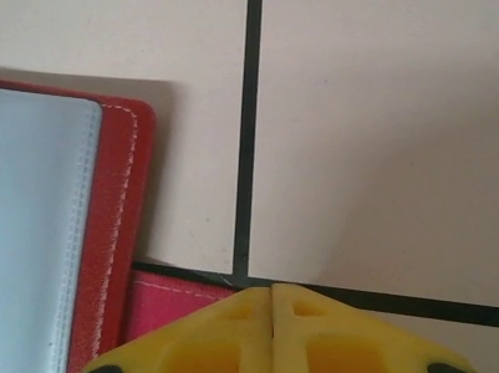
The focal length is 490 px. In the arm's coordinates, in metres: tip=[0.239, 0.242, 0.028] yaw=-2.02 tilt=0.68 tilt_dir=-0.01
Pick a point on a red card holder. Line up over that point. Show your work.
Red card holder: at (100, 321)
Spot straight below the gripper: (298, 296)
Gap right in the image ≈ -0.047 m
Gap up in the image ≈ -0.007 m
Image right, in the arm's axes = (cos(yaw), sin(yaw)) = (cos(-2.02), sin(-2.02)) = (-0.434, -0.901)
Image up, in the arm's axes = (-sin(yaw), cos(yaw)) = (0.901, -0.434)
Move = gap right × image right + gap up × image up = -0.047 × (-0.434, -0.901) + (-0.007) × (0.901, -0.434) = (0.014, 0.045) m
Target = tip + move = (0.239, 0.242) + (0.014, 0.045) = (0.253, 0.287) m
Distance to move = √(0.014² + 0.045²) = 0.047 m
Lined up before the move (within 0.02 m)? 0.047 ≥ 0.02, so no
